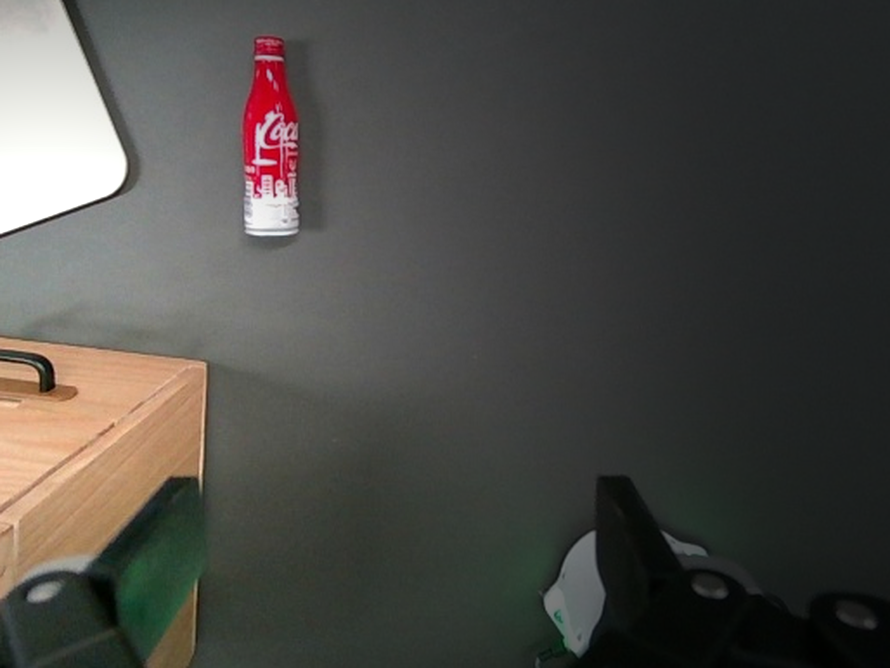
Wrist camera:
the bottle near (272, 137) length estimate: 18cm
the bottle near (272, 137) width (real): 5cm
